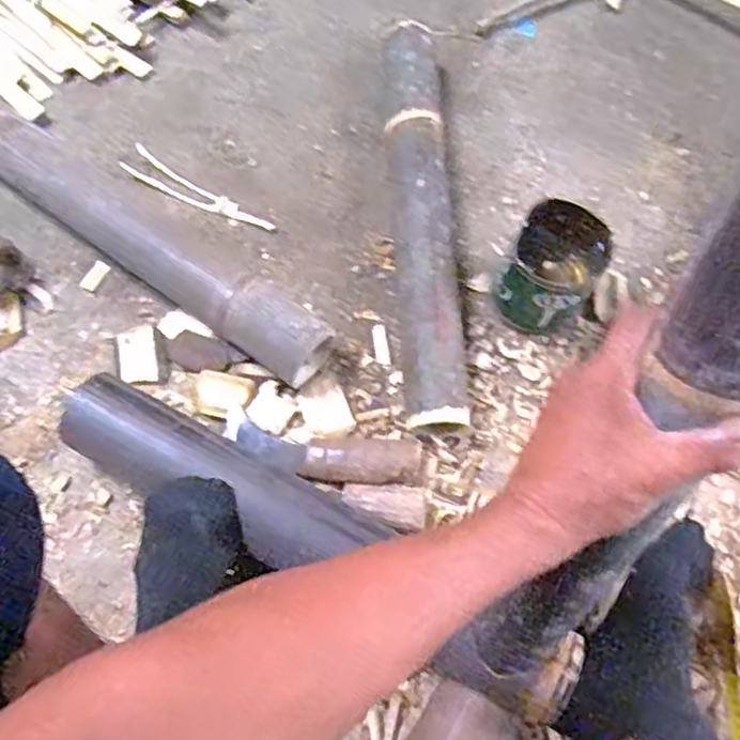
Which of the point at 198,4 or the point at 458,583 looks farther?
the point at 198,4

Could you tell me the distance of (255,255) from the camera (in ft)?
2.549

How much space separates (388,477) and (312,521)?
3.42 inches

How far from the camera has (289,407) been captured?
28.02 inches

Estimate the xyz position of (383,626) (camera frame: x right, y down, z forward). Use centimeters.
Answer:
(0.6, 11.7, 31.4)

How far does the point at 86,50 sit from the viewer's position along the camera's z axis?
32.51 inches

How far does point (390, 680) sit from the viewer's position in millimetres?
318

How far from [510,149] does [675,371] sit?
561 millimetres

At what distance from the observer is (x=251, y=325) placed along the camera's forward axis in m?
0.669

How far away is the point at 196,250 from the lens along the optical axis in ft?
2.486

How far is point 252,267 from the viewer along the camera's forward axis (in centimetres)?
76.9

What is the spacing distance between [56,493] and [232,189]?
15.15 inches

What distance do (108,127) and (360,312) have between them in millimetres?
373

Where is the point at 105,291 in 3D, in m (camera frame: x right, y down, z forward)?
(-0.291, -0.086, 0.755)

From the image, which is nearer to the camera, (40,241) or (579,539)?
(579,539)

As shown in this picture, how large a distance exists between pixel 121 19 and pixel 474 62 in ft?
1.431

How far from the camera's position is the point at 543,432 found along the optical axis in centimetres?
39.7

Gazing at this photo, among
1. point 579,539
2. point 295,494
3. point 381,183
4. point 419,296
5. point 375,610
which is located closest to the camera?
point 375,610

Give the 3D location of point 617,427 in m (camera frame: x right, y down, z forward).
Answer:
(0.130, 0.030, 0.362)

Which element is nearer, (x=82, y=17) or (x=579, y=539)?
(x=579, y=539)

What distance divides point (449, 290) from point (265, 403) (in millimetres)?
224

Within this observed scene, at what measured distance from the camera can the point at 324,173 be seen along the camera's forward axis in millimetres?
808

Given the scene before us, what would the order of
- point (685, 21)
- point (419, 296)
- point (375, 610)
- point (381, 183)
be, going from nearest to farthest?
point (375, 610)
point (419, 296)
point (381, 183)
point (685, 21)
